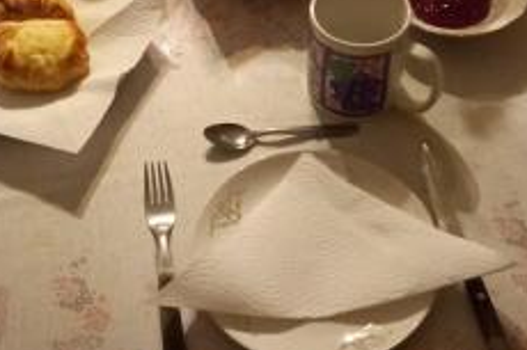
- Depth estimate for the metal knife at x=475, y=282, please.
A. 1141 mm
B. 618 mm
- A
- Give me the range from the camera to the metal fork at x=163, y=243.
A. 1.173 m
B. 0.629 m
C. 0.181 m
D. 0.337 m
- A
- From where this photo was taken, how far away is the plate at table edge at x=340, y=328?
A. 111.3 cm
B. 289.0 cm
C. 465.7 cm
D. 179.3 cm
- A
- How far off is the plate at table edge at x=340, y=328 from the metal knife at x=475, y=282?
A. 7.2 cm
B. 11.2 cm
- B
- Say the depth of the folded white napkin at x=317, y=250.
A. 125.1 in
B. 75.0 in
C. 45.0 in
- C
